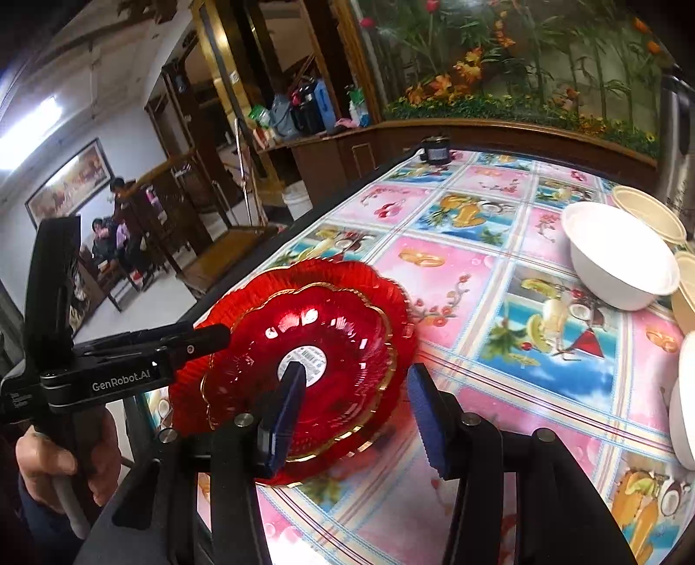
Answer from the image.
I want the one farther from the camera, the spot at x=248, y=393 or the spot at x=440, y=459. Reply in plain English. The spot at x=248, y=393 is the farther one.
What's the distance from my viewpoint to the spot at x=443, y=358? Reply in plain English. About 19.7 cm.
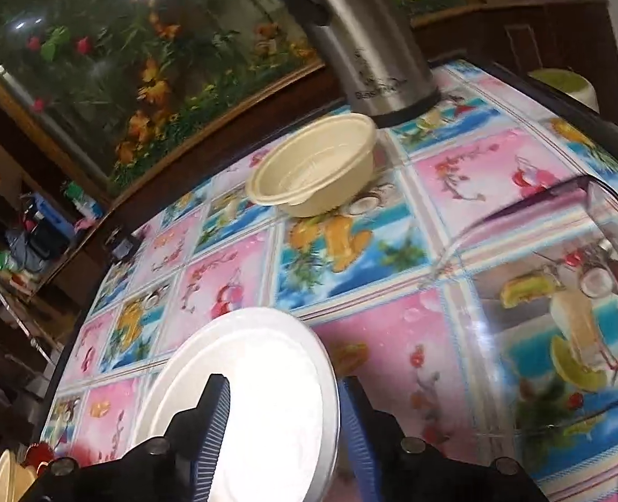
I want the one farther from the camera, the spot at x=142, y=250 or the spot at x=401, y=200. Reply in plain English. The spot at x=142, y=250 is the farther one.
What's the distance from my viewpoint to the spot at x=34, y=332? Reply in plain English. About 165.6 cm.
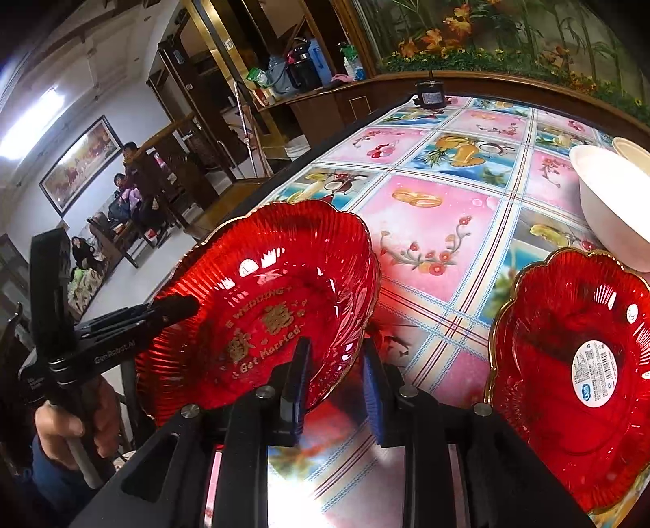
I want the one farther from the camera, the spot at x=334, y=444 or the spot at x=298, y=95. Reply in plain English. The spot at x=298, y=95 is the farther one.
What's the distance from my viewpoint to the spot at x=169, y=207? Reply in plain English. About 103.7 cm.
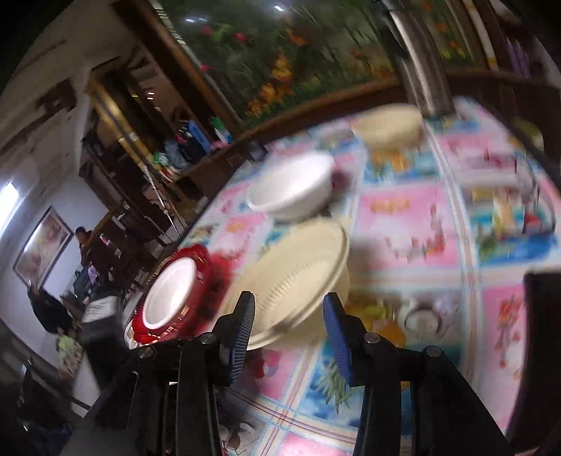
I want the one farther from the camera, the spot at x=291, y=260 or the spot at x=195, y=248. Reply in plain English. The spot at x=195, y=248 is the farther one.
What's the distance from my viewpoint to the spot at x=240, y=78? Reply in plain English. About 116.7 cm.
